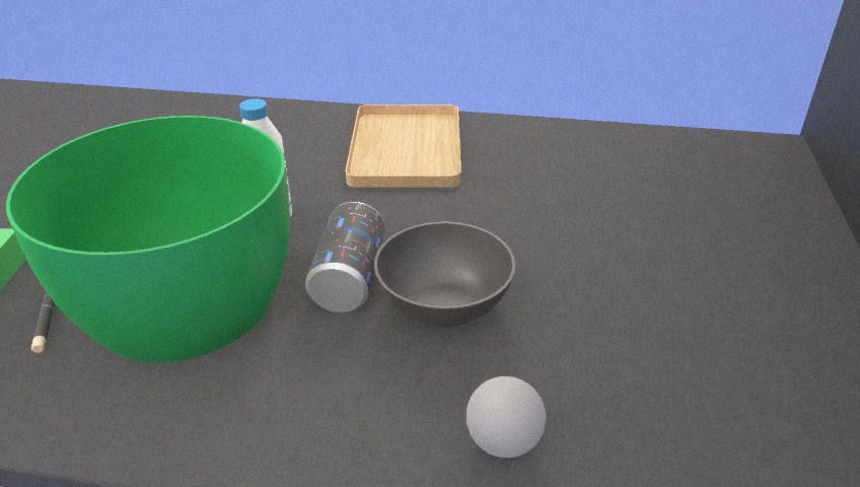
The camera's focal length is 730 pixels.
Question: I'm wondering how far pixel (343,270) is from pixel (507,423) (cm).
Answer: 24.3

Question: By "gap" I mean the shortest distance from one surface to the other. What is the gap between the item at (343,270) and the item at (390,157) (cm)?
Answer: 13.2

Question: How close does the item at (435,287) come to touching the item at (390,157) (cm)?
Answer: 16.8

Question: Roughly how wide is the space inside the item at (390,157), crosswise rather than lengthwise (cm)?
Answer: 15.2

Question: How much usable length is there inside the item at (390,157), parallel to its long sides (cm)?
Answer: 21.3

